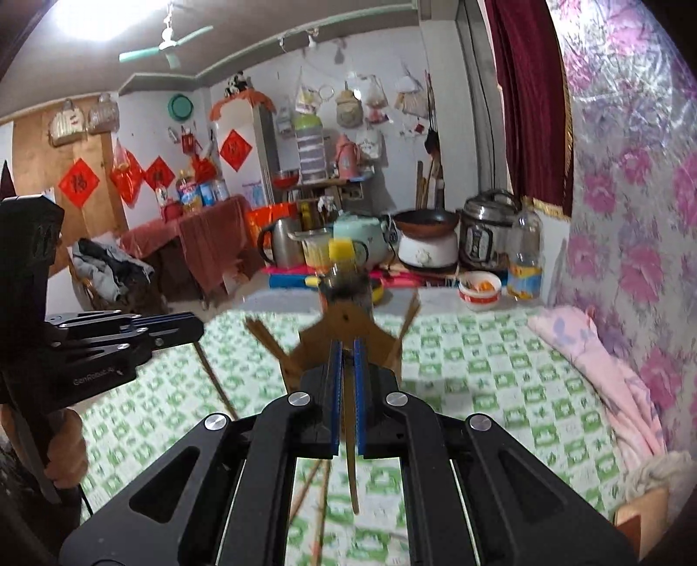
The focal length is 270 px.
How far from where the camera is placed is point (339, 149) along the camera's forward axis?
2000mm

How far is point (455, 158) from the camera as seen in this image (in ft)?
6.348

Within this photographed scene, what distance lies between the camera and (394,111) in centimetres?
203.5

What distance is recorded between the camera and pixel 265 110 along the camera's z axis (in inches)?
86.99

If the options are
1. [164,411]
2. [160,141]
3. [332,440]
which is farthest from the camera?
[160,141]

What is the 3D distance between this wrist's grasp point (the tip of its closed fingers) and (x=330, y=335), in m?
0.226

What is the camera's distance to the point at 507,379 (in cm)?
39.4

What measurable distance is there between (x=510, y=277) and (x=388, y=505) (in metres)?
0.635

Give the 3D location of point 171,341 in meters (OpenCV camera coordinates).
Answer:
(-0.115, 0.041, 0.143)

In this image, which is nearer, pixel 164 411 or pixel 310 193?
pixel 164 411

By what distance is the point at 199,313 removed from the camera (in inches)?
73.15

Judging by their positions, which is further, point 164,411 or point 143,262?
point 143,262

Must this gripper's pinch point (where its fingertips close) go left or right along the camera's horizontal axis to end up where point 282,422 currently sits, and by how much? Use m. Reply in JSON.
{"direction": "left", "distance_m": 0.020}

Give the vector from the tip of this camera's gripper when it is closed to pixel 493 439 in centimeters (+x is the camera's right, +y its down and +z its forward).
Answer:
(3.8, 0.7, -7.5)

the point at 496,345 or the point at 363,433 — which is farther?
the point at 496,345

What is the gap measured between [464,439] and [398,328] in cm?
56.8

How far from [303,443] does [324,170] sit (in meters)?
2.316

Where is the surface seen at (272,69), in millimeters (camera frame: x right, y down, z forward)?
(-805, -2200, 2090)

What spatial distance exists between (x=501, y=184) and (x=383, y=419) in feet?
7.740

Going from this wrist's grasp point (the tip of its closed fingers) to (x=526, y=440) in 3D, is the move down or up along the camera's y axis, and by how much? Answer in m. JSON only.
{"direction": "down", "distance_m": 0.194}

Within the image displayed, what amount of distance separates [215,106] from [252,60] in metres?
0.638

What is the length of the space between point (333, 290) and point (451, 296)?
0.514 m

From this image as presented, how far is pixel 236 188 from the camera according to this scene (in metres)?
2.445

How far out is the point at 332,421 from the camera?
2.84 inches

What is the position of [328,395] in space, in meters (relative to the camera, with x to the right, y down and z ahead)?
(-0.007, 0.039, 0.083)

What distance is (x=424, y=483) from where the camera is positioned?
0.045m

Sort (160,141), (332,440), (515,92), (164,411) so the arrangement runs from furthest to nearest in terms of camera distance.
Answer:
(160,141)
(515,92)
(164,411)
(332,440)
